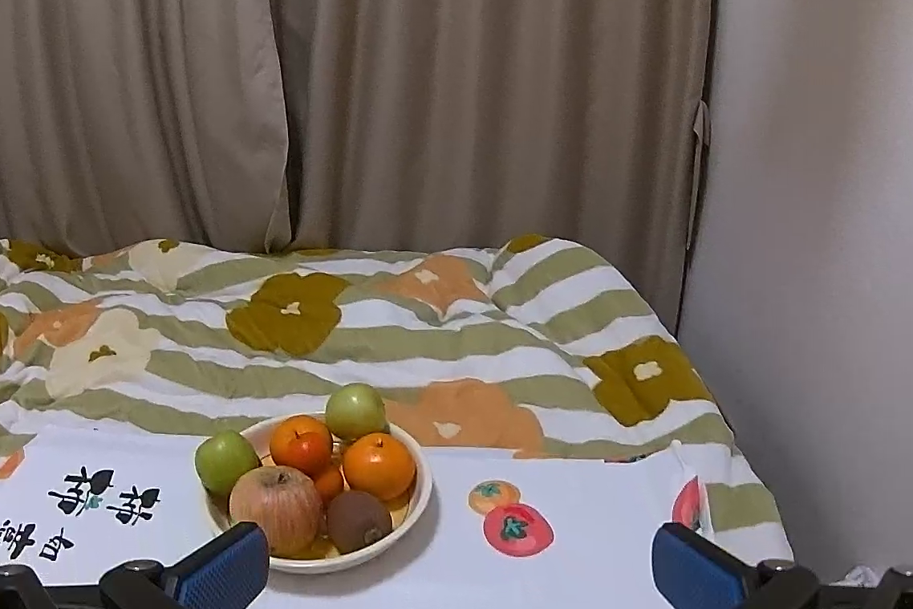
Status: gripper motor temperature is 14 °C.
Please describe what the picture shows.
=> The picture shows a bowl of assorted fruit resting on a white printed cloth over a flowered, striped quilt, with curtains behind it and two blue-padded gripper fingers at the lower edge.
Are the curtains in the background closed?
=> Yes, the curtains are drawn closed.
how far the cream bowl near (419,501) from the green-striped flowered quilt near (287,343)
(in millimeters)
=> 706
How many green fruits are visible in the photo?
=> There are two green fruits.
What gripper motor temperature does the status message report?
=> The reported gripper motor temperature is 14 °C.
